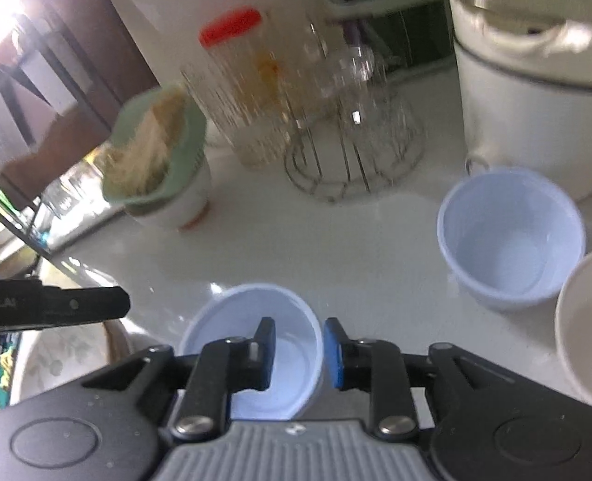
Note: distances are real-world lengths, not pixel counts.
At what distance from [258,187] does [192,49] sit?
0.260 m

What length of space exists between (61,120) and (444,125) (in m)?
0.504

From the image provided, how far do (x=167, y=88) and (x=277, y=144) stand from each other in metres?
0.155

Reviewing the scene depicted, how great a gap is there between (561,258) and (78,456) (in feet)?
0.958

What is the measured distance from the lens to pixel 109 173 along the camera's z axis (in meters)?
0.370

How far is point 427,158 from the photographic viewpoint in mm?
342

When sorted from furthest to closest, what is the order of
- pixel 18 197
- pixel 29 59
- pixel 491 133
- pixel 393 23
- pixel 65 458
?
pixel 18 197 → pixel 393 23 → pixel 29 59 → pixel 491 133 → pixel 65 458

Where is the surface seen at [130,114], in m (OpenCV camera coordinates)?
(-0.205, -0.156, 0.370)

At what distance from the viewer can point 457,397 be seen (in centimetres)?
6.0

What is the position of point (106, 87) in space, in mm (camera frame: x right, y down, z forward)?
(-270, -219, 401)

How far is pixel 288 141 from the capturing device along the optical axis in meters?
0.430

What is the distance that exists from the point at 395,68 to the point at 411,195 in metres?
0.223

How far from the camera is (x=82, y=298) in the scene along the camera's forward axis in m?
0.196

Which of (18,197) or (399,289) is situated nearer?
(399,289)

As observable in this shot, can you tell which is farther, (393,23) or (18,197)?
(18,197)

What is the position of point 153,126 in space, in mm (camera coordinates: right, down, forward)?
(-134, -107, 292)

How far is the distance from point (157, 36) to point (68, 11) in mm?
152

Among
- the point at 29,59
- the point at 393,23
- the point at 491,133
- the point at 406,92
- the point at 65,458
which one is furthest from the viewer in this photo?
the point at 406,92

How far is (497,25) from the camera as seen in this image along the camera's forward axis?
166 millimetres

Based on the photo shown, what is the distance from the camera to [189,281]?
364mm

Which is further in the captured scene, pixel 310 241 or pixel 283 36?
pixel 283 36

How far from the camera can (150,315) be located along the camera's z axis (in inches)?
13.97

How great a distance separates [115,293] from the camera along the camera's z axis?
22.0cm
